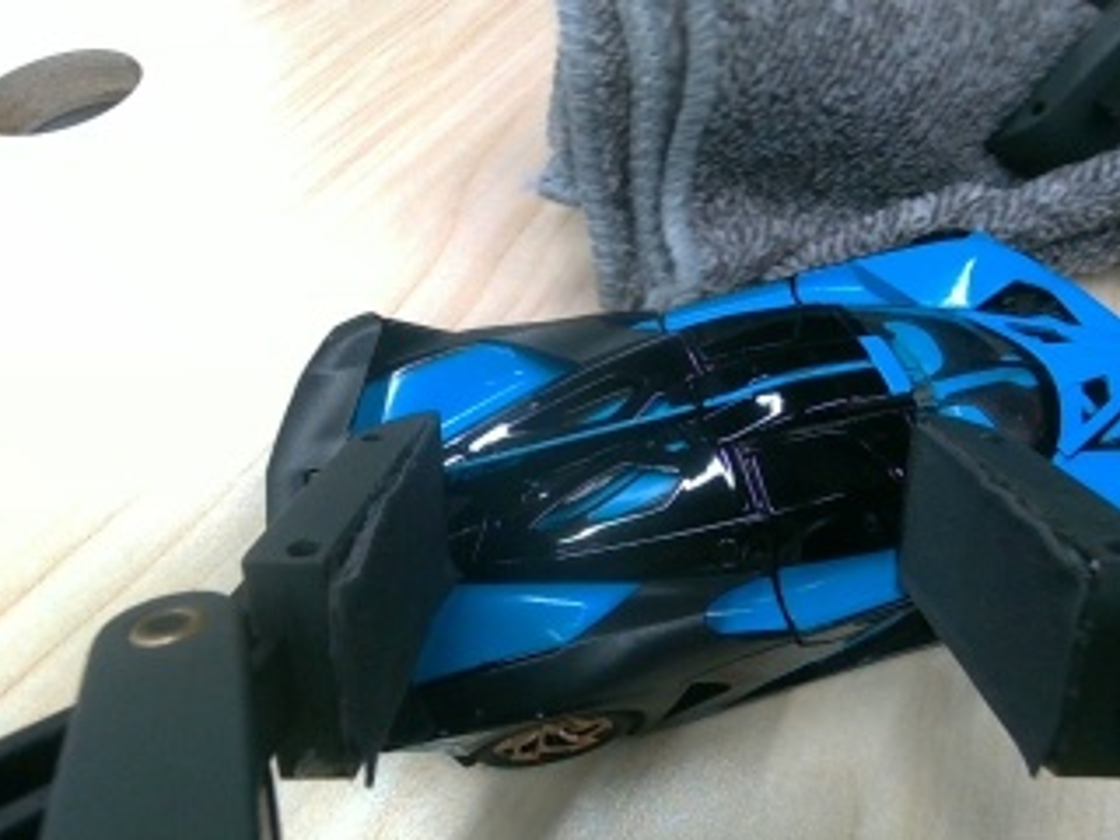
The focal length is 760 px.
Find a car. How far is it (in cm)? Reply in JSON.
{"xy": [677, 446], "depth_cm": 9.4}
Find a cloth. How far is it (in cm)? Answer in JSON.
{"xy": [775, 127], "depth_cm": 14.2}
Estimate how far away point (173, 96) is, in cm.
23.2
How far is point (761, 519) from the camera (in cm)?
9.1
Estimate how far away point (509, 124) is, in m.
0.215
